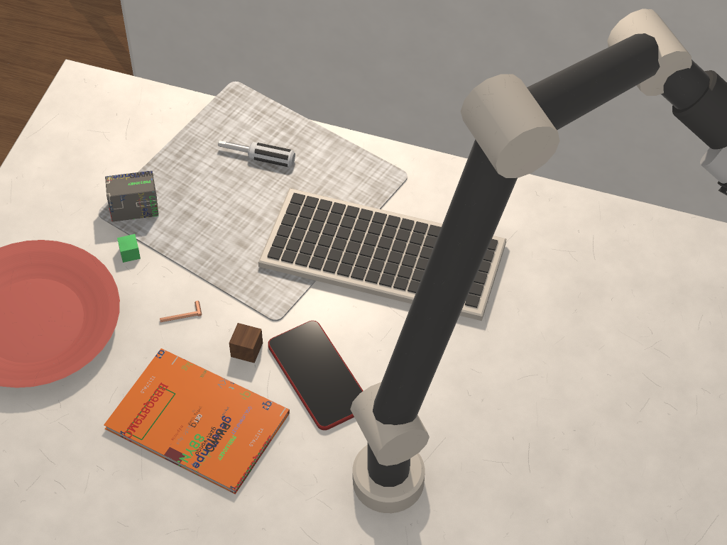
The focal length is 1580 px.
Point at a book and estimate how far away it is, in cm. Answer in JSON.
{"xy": [197, 420], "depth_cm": 192.8}
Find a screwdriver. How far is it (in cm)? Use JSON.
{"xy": [264, 152], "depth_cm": 216.0}
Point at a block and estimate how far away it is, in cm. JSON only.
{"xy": [246, 343], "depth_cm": 196.9}
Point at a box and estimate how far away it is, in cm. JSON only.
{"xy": [131, 196], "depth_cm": 208.2}
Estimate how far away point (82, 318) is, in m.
2.025
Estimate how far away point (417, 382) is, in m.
1.683
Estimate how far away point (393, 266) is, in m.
2.053
